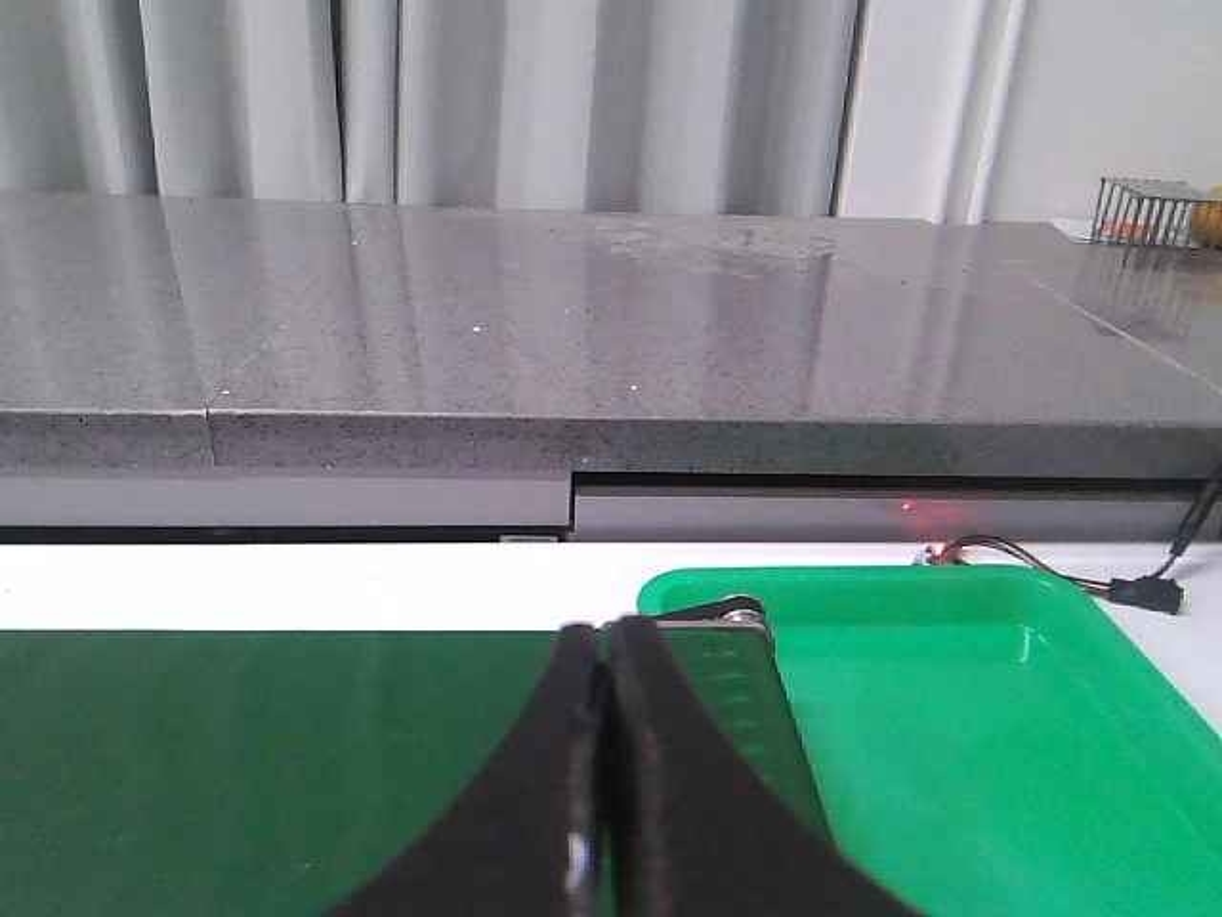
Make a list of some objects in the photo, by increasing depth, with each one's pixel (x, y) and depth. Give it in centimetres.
dark green board: [182, 774], 34.3 cm
green tray: [976, 740], 47.1 cm
black cable connector: [1154, 593], 58.4 cm
orange fruit: [1205, 226], 107.8 cm
black wire basket: [1131, 213], 110.2 cm
white curtain: [650, 106], 110.9 cm

